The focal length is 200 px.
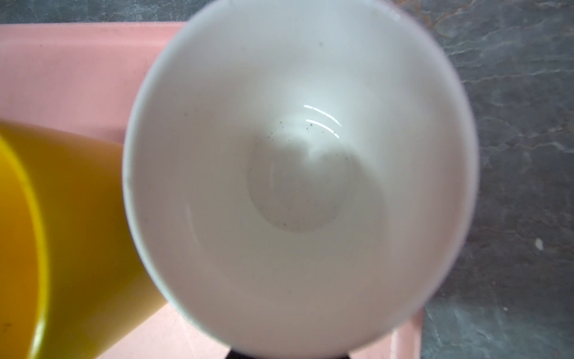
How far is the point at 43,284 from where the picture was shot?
1.69 inches

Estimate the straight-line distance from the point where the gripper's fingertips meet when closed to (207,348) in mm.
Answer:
90

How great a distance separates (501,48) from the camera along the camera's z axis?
12.6 cm

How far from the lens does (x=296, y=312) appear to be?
6.9cm

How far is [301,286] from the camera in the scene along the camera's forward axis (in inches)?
3.08

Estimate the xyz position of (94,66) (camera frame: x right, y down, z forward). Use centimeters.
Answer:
(-15.7, -8.4, 16.6)

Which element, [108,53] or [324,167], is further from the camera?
[108,53]

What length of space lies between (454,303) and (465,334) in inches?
0.66

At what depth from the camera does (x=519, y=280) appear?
4.60 inches

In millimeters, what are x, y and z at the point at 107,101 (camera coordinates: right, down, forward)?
(-142, -55, 162)

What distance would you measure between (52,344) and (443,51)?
20.9cm

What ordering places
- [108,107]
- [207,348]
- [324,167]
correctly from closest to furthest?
[324,167]
[207,348]
[108,107]

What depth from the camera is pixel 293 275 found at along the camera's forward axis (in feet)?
0.278

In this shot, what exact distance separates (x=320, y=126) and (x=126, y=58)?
0.549 ft

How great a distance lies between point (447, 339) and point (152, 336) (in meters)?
0.194

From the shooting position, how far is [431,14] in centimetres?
13.3

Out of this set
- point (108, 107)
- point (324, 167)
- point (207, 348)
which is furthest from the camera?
point (108, 107)

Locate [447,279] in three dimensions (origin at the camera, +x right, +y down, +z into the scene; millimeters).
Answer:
(100, 60, 122)

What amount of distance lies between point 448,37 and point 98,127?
0.262 metres

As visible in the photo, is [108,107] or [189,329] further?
[108,107]

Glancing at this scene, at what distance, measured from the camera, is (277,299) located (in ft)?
0.238

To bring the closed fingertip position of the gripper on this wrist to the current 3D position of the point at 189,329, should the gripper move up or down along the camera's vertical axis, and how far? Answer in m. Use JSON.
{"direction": "down", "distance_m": 0.051}

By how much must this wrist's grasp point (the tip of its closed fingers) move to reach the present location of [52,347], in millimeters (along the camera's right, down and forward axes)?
(-50, -14, -50)

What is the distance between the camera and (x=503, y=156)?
0.122 metres

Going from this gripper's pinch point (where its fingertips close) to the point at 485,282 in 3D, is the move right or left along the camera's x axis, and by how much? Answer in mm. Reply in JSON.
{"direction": "right", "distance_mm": 121}

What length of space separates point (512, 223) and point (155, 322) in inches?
9.45

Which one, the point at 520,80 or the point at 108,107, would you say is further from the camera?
the point at 108,107
